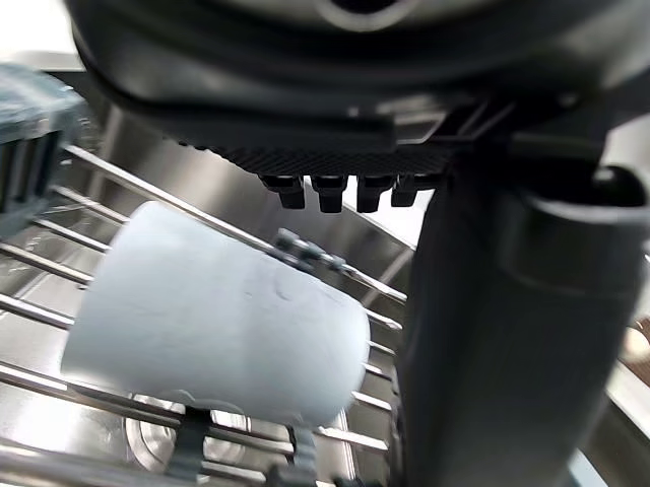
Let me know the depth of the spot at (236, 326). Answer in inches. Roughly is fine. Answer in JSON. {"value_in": 5}
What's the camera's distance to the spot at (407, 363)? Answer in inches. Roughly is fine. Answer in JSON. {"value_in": 3}
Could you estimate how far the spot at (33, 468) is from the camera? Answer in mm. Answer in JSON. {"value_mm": 86}
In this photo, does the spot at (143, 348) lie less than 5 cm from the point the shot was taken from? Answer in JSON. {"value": false}
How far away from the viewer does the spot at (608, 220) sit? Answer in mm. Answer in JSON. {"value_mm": 43}
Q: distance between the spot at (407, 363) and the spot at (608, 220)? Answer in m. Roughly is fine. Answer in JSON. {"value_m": 0.05}
